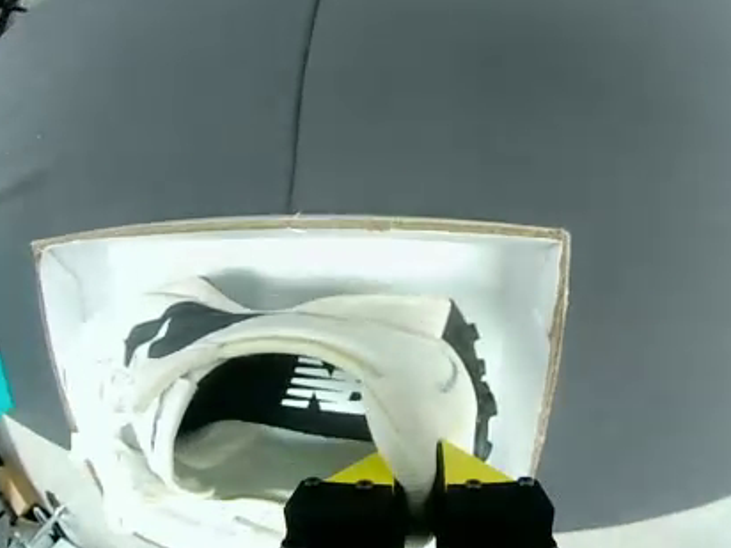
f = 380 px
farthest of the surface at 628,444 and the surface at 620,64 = the surface at 628,444
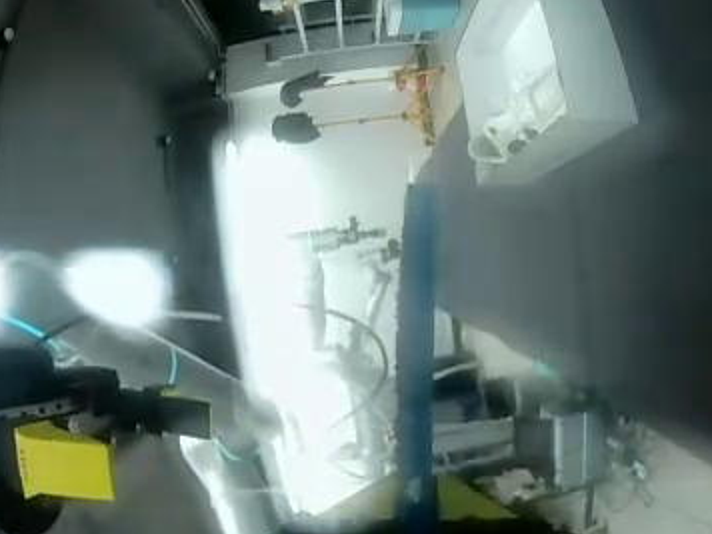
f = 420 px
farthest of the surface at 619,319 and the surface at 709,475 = the surface at 709,475
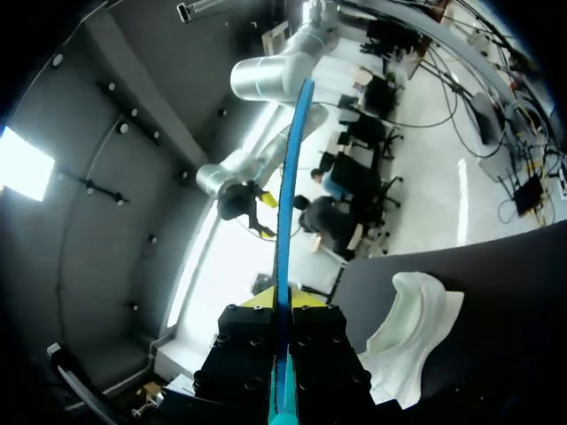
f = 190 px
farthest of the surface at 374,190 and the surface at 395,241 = the surface at 374,190
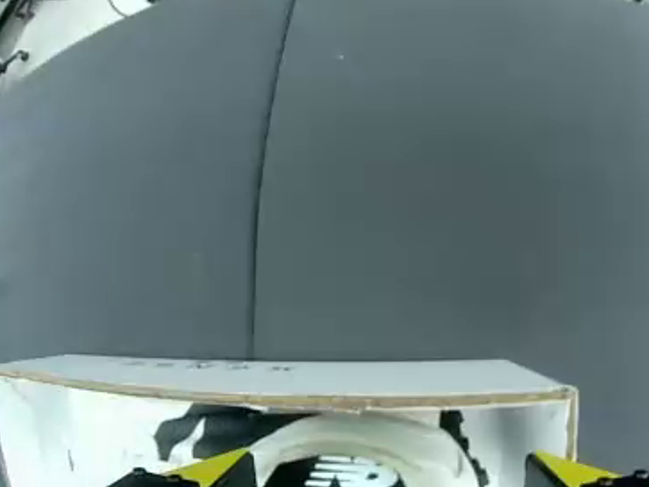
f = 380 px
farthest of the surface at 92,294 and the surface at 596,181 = the surface at 92,294
